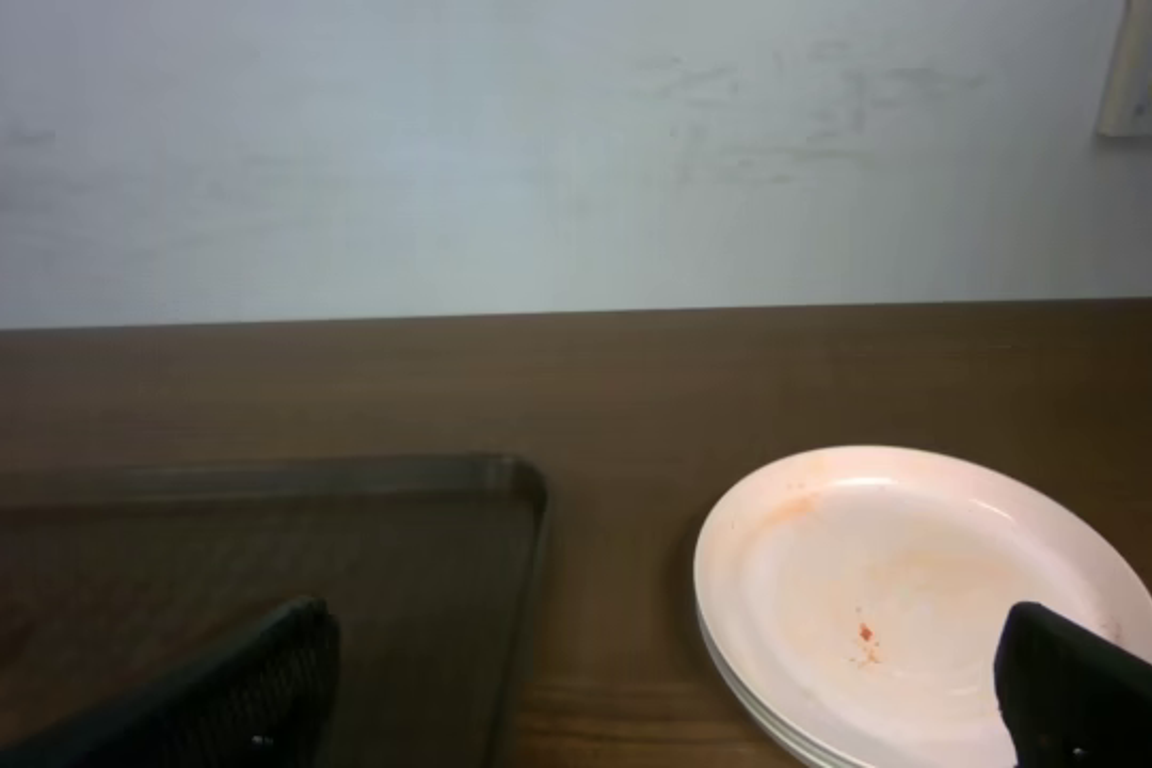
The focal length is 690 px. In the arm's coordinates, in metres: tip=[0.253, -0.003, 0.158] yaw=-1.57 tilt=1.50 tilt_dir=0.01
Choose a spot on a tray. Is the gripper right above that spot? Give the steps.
Tray: at (141, 555)
Where the gripper would land: below the image
Gap right in the image ≈ -0.292 m
Gap up in the image ≈ 0.208 m
Image right, in the arm's axes = (cos(yaw), sin(yaw)) = (cos(-1.57), sin(-1.57)) = (0.001, -1.000)
Image up, in the arm's axes = (-sin(yaw), cos(yaw)) = (1.000, 0.001)
Move = gap right × image right + gap up × image up = -0.292 × (0.001, -1.000) + 0.208 × (1.000, 0.001) = (0.208, 0.292) m
New position = tip + move = (0.253, -0.003) + (0.208, 0.292) = (0.461, 0.289) m
Length of the move = √(0.208² + 0.292²) = 0.359 m
Lined up (within 0.02 m)? 0.359 ≥ 0.02, so no
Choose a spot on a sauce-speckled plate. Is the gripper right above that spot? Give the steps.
Sauce-speckled plate: at (875, 547)
Where the gripper would land: below the image
Gap right in the image ≈ 0.093 m
Gap up in the image ≈ 0.191 m
Image right, in the arm's axes = (cos(yaw), sin(yaw)) = (cos(-1.57), sin(-1.57)) = (0.001, -1.000)
Image up, in the arm's axes = (-sin(yaw), cos(yaw)) = (1.000, 0.001)
Move = gap right × image right + gap up × image up = 0.093 × (0.001, -1.000) + 0.191 × (1.000, 0.001) = (0.191, -0.093) m
New position = tip + move = (0.253, -0.003) + (0.191, -0.093) = (0.444, -0.096) m
Length of the move = √(0.191² + (-0.093)²) = 0.212 m
Lined up (within 0.02 m)? 0.212 ≥ 0.02, so no
